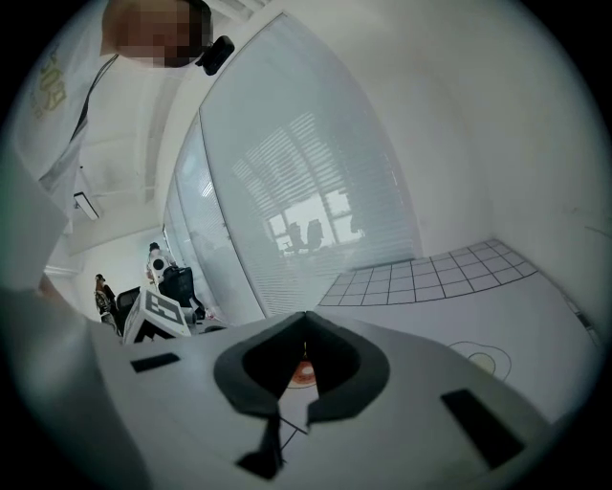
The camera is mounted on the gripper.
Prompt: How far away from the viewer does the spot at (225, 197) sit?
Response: 927 mm.

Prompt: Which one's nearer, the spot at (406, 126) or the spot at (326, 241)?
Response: The spot at (406, 126).

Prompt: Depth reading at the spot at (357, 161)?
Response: 466 mm.

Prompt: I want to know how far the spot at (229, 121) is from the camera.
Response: 710 mm.

